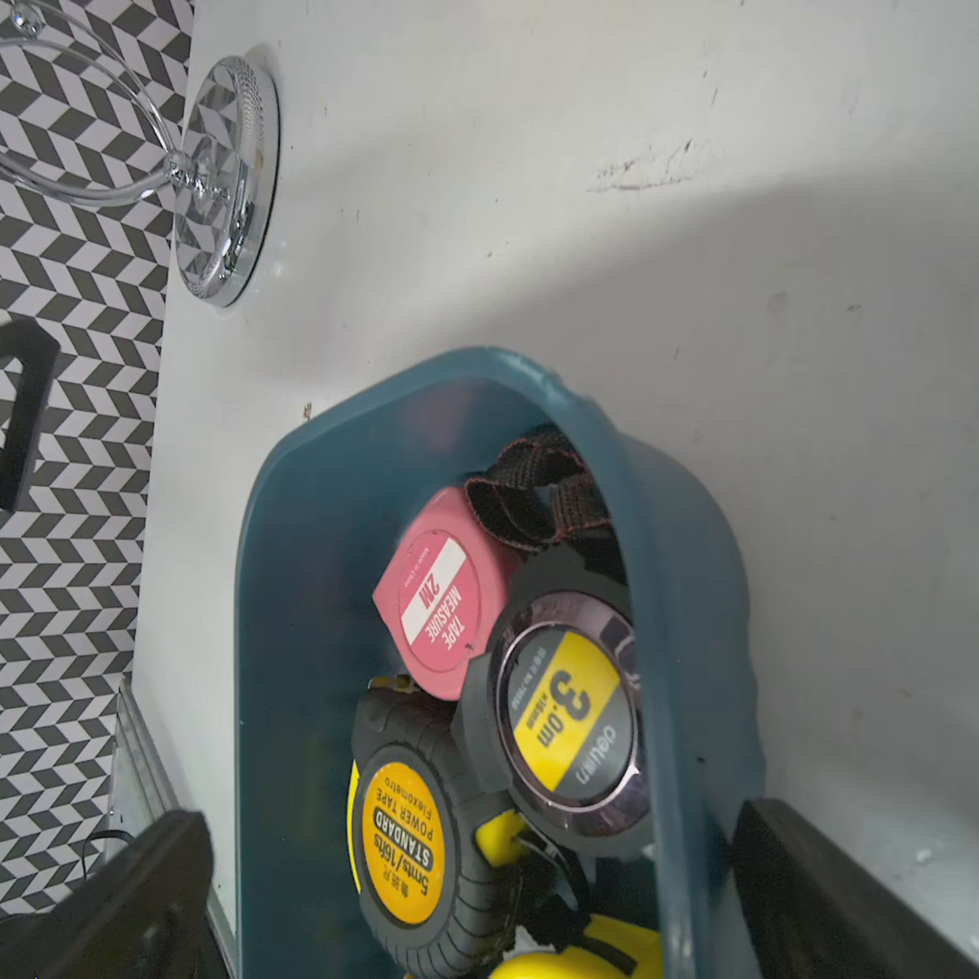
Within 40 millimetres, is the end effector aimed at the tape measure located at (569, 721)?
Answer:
yes
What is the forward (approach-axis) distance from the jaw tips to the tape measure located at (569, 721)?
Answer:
2.9 centimetres
